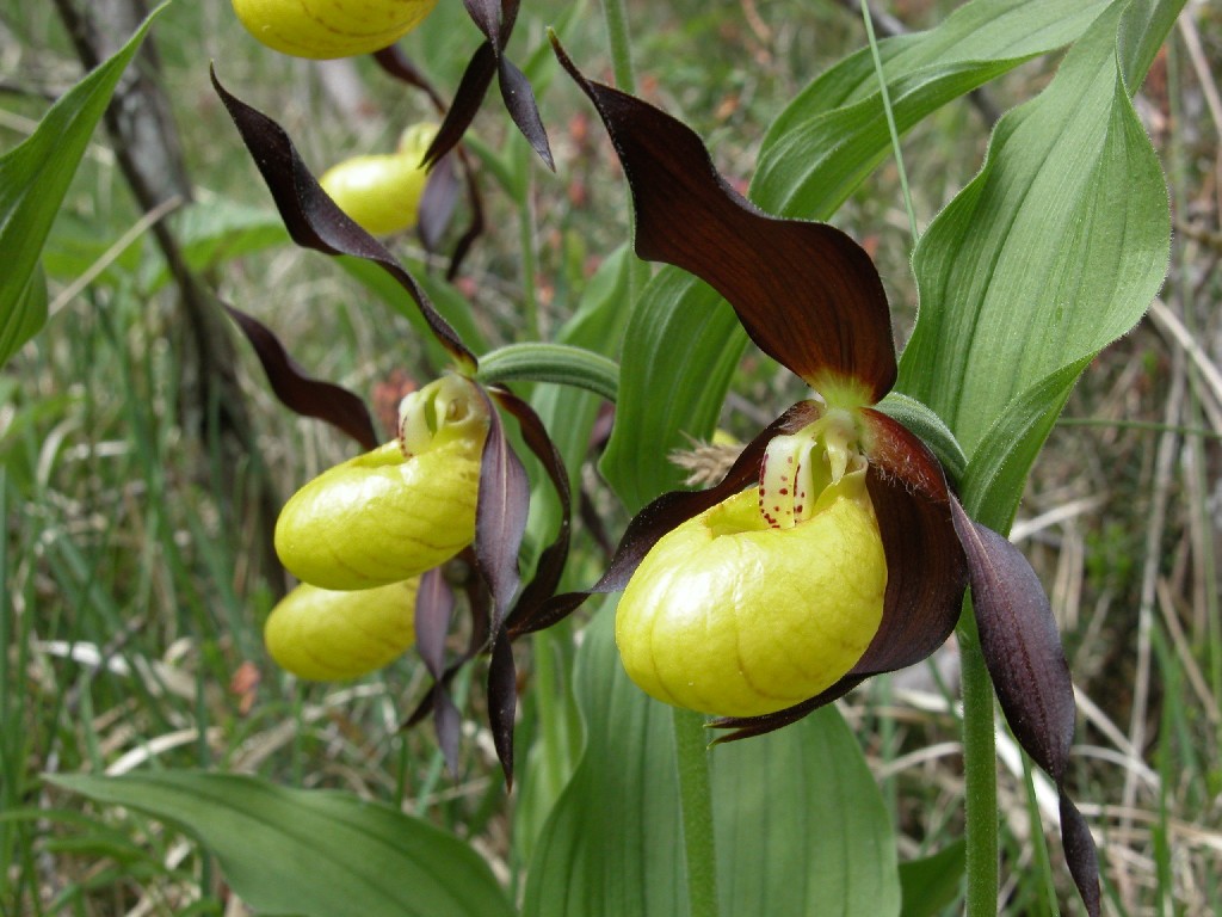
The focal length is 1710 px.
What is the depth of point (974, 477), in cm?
19.2
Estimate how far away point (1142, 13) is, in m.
0.196
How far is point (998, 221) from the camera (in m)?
0.205
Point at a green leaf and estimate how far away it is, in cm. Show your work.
Position in the image: (670, 382)
Edge pixels: (630, 511), (699, 282)
Size in pixels = √((699 − 630)² + (511 − 282)²) = 239 px
True size ≈ 3.2 cm
Depth = focal length × true size ÷ size in pixels = 1710 × 3.2 ÷ 239 = 22.9 cm
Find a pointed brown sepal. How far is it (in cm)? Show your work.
Position in the image: (751, 252)
Edge pixels: (553, 42), (893, 382)
Size in pixels = √((893 − 553)² + (382 − 42)²) = 481 px
True size ≈ 5.3 cm
Depth = focal length × true size ÷ size in pixels = 1710 × 5.3 ÷ 481 = 18.8 cm
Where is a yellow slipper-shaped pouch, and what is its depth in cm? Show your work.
Position in the image: (755, 604)
Edge pixels: (625, 665), (880, 546)
Size in pixels = √((880 − 625)² + (665 − 546)²) = 281 px
True size ≈ 3.0 cm
Depth = focal length × true size ÷ size in pixels = 1710 × 3.0 ÷ 281 = 18.3 cm
